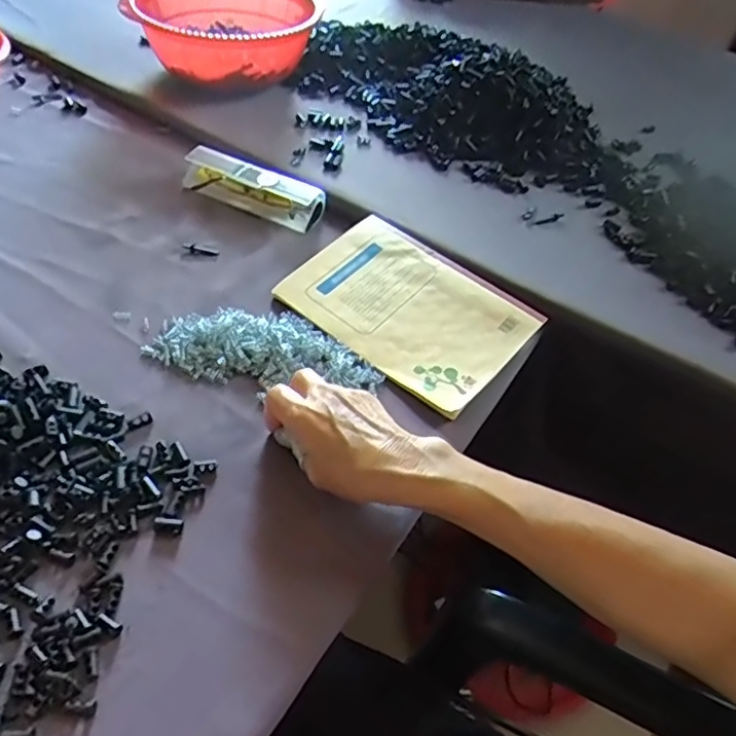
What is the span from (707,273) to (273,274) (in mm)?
428

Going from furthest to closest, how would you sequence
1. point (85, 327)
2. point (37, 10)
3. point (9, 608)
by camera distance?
point (37, 10), point (85, 327), point (9, 608)

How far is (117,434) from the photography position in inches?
17.63

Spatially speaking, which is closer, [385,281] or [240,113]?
[385,281]

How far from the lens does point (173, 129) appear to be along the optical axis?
0.747 meters

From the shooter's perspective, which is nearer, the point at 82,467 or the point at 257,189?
the point at 82,467

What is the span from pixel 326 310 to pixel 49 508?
0.270 m

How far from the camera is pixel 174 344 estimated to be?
0.509 metres

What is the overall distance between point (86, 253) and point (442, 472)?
0.415m

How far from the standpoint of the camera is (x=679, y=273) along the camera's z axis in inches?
24.27

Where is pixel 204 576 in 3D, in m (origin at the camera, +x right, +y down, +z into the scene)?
(-0.103, 0.131, 0.385)

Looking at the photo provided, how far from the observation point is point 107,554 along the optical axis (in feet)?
1.269

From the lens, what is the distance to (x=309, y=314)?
0.552m

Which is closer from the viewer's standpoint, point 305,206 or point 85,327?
point 85,327

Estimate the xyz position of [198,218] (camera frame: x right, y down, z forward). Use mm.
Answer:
(-176, -156, 635)

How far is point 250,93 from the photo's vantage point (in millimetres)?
789

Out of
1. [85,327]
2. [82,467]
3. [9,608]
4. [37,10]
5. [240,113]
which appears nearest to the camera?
[9,608]

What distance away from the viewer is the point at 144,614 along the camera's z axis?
1.196 feet

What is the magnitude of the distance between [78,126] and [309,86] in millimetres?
301

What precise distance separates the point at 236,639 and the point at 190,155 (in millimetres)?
510

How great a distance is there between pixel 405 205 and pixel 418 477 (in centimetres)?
38.6

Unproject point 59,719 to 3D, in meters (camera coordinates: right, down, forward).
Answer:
(-0.164, 0.186, 0.324)

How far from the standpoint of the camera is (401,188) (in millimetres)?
690
